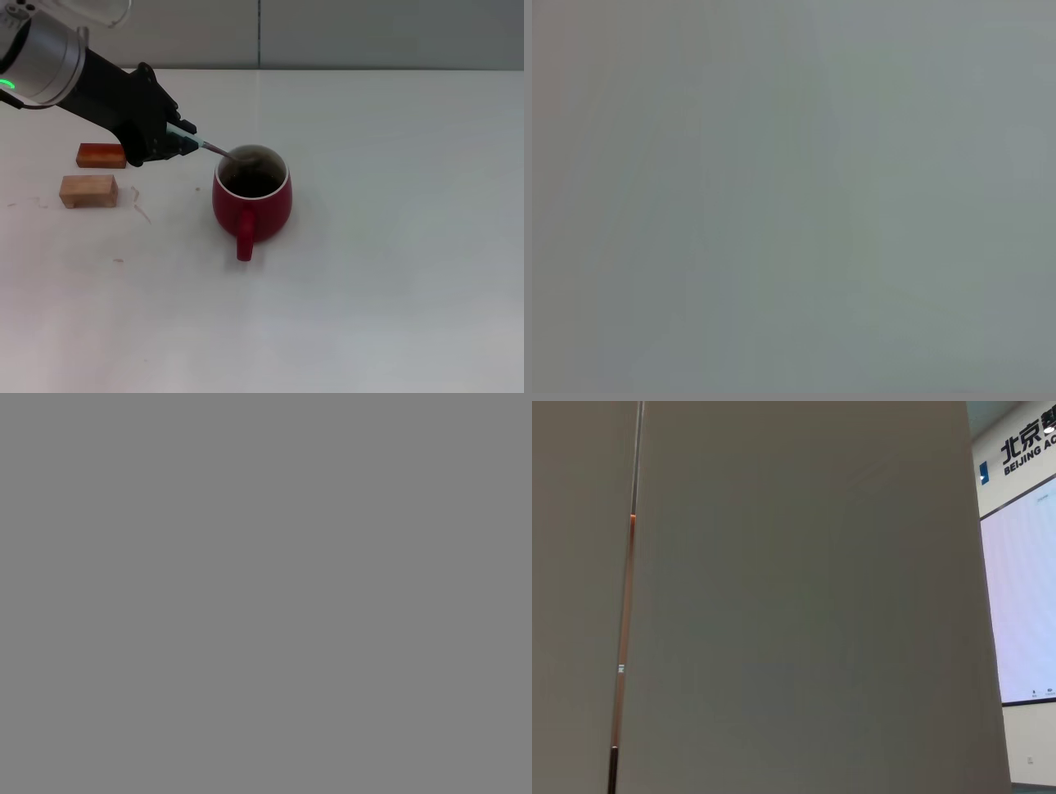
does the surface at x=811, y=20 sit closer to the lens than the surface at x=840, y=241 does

No

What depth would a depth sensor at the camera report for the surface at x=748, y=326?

40.8 centimeters

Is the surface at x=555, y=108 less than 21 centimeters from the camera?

No

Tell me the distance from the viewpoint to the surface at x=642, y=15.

53.2 centimeters

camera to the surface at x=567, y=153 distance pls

48.4 centimeters

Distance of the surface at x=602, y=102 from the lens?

50.0 centimeters

